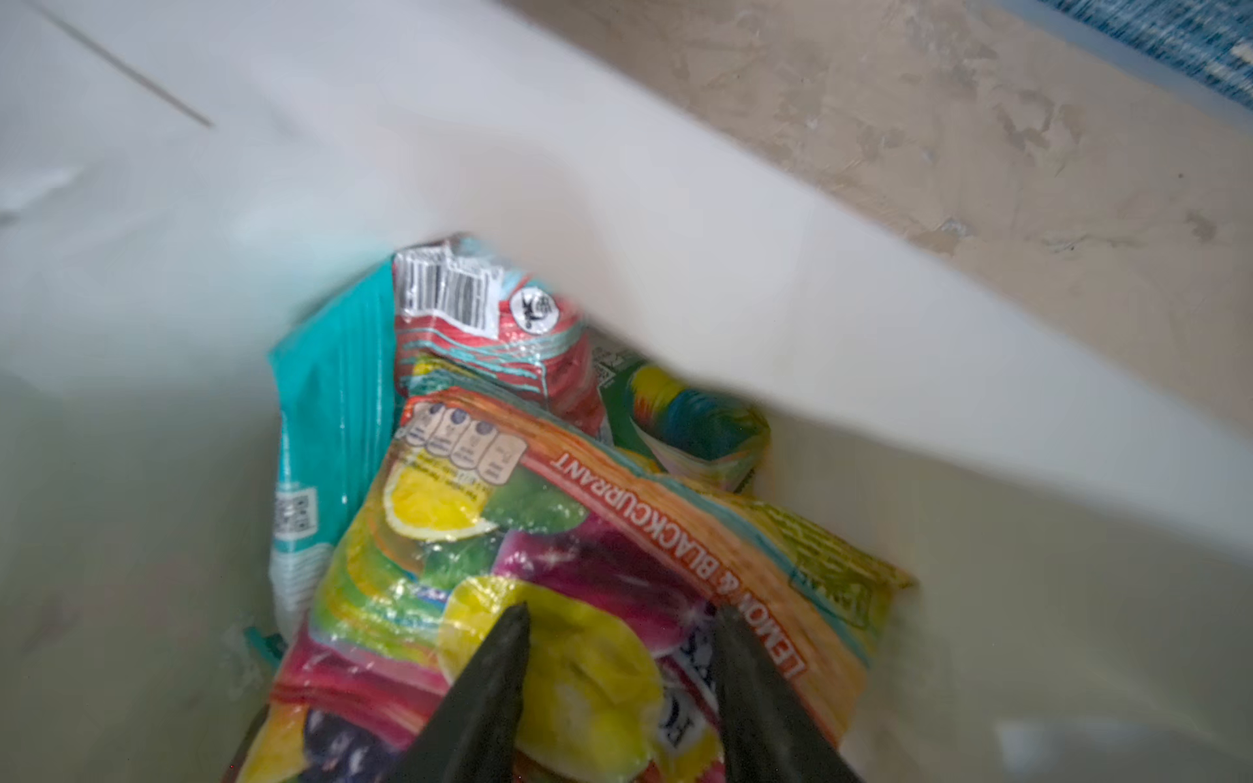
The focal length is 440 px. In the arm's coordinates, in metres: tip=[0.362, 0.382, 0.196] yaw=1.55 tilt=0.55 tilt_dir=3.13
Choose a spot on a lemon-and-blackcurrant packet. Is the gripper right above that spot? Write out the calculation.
Lemon-and-blackcurrant packet: pixel (542, 542)
Going straight down, the gripper lands at: (614, 638)
Offset right in the picture ≈ -0.015 m
Offset up in the picture ≈ 0.018 m
Picture right, in the arm's axes = (cos(yaw), sin(yaw)) = (cos(1.55), sin(1.55)) = (0.021, 1.000)
Picture up, in the arm's axes = (-sin(yaw), cos(yaw)) = (-1.000, 0.021)
Move = offset right × picture right + offset up × picture up = -0.015 × (0.021, 1.000) + 0.018 × (-1.000, 0.021) = (-0.018, -0.015) m
Target = tip + move = (0.362, 0.382) + (-0.018, -0.015) = (0.344, 0.367) m
Length of the move = √((-0.018)² + (-0.015)²) = 0.023 m
Lined up (within 0.02 m)? 0.023 ≥ 0.02, so no
